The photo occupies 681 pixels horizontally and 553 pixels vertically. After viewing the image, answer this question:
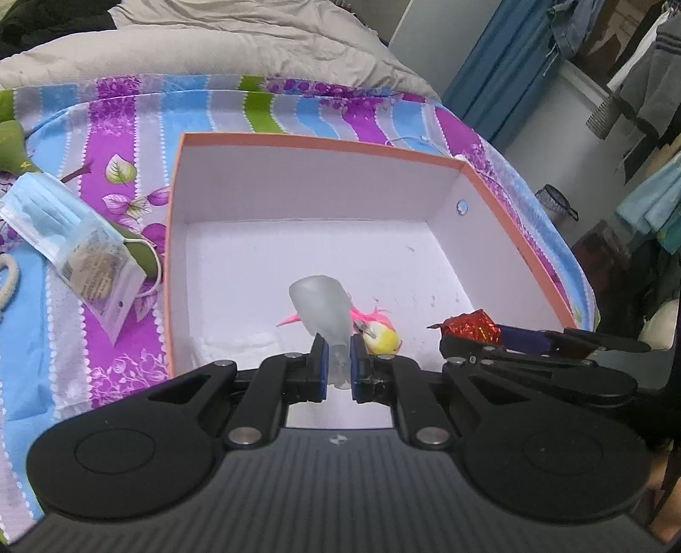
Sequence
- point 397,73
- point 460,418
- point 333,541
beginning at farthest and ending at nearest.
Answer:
point 397,73, point 460,418, point 333,541

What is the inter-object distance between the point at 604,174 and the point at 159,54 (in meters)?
2.258

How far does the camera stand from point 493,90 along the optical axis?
5.823 ft

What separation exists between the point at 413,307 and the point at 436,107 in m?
0.533

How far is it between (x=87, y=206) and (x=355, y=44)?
0.800m

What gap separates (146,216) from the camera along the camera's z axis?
1.009 ft

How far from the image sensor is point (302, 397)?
95 mm

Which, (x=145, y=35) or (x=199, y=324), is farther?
(x=145, y=35)

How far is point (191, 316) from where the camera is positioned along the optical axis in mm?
270

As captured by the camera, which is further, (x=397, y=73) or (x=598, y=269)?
(x=598, y=269)

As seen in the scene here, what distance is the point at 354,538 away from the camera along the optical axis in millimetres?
34

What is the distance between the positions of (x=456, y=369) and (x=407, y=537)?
0.064 meters

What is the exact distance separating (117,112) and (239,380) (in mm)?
495

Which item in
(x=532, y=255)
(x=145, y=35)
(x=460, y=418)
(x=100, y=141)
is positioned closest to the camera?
(x=460, y=418)

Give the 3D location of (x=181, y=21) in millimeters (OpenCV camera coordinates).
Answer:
(-405, -630, 553)

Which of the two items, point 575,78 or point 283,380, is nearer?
point 283,380

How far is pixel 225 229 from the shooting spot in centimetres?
33.8

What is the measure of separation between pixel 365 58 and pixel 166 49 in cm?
46.3

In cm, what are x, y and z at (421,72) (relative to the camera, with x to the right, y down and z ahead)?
(55.6, -132.2, 182.9)

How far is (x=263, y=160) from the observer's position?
29.2 centimetres

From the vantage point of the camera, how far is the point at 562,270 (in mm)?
505

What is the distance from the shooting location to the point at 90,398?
186mm

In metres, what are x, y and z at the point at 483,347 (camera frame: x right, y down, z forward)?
(0.090, 0.050, 0.181)
